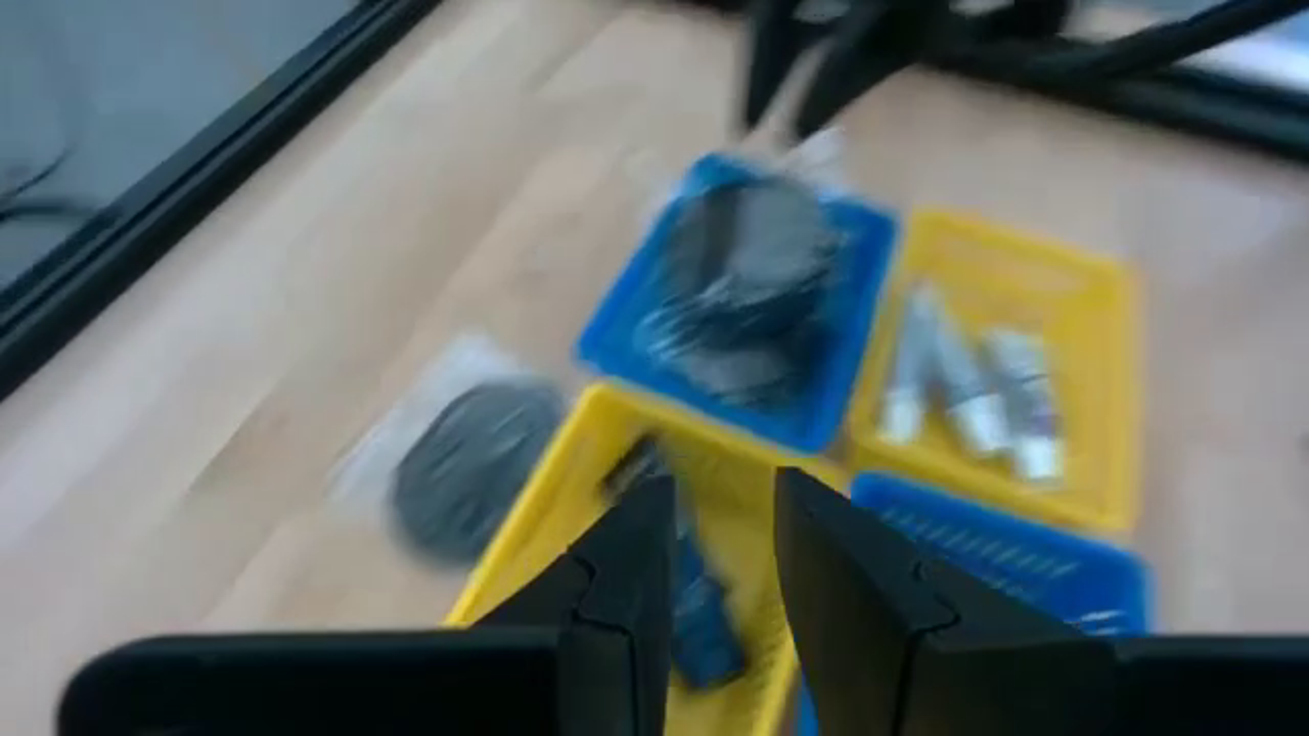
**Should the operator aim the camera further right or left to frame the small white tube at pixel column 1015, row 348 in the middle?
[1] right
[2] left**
1

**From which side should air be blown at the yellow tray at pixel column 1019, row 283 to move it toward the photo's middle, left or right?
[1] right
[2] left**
1

